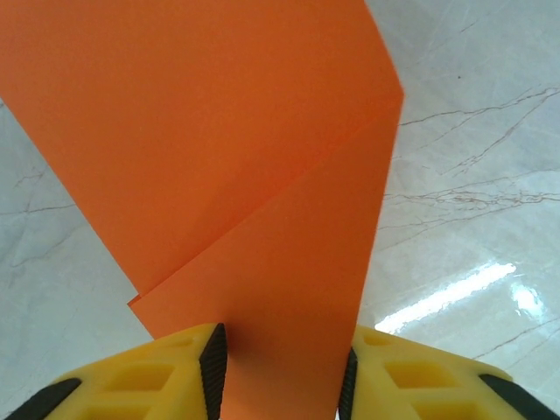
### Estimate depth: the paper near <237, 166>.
109 millimeters.

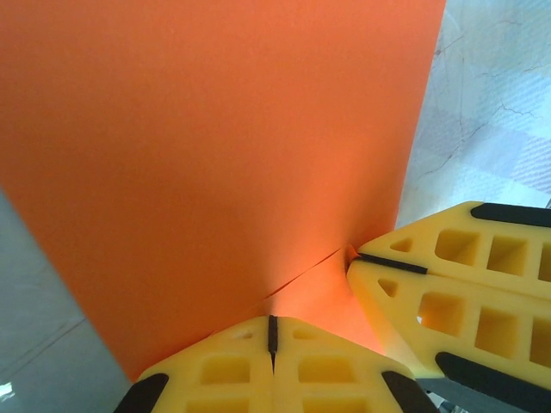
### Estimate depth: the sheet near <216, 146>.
57 millimeters.

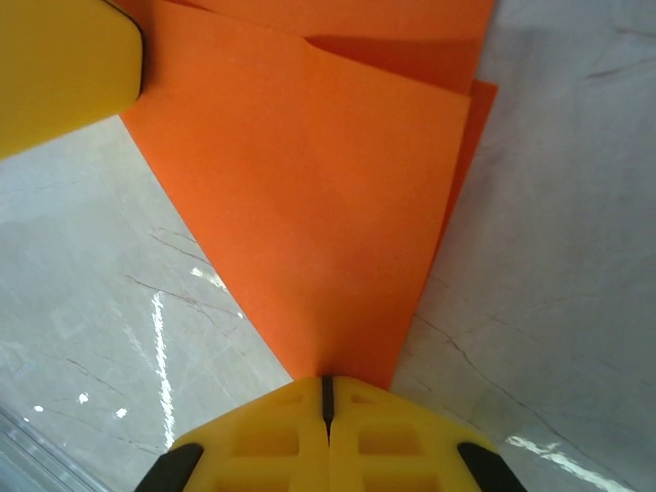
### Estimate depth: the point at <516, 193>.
57 millimeters.

